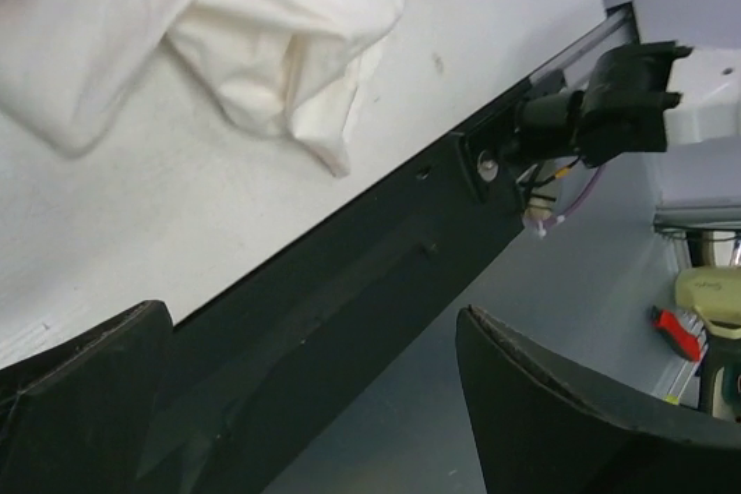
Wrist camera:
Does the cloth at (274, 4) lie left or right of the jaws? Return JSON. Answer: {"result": "left"}
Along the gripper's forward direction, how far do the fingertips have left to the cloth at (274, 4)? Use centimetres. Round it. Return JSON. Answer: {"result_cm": 20}
